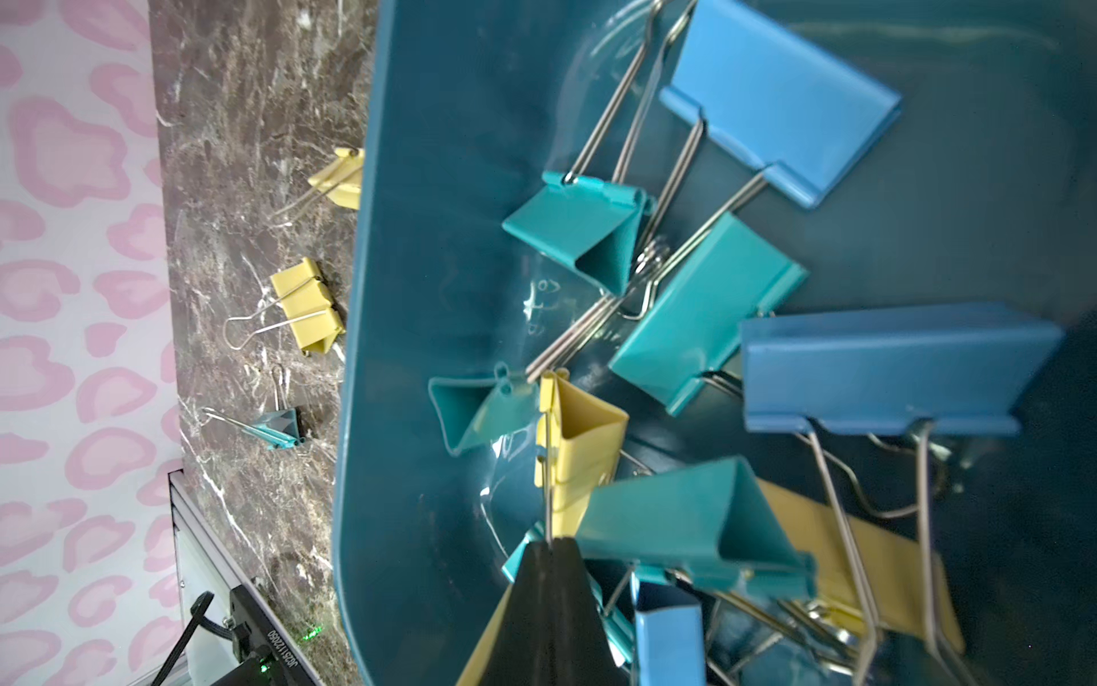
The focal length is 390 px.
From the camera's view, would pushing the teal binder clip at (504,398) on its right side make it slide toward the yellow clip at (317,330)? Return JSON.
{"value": "yes"}
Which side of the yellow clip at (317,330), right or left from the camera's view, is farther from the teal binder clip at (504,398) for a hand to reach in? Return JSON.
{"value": "left"}
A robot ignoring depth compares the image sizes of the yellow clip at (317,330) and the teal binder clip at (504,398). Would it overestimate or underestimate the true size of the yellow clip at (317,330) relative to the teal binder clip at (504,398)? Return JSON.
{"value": "underestimate"}
